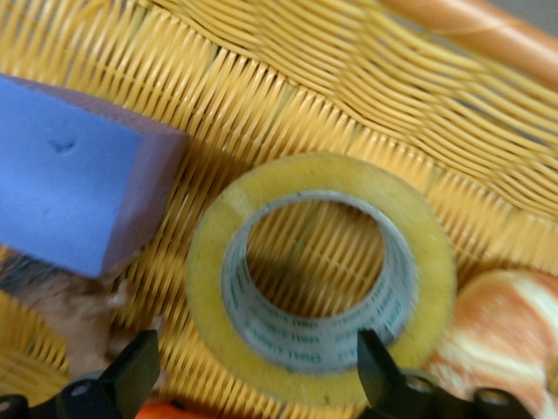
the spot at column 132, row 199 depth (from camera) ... 14.0 cm.
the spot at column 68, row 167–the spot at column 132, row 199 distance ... 2.6 cm.
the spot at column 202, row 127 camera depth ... 18.1 cm.
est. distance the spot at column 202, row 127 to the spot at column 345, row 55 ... 8.3 cm.
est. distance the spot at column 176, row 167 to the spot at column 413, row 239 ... 12.3 cm.
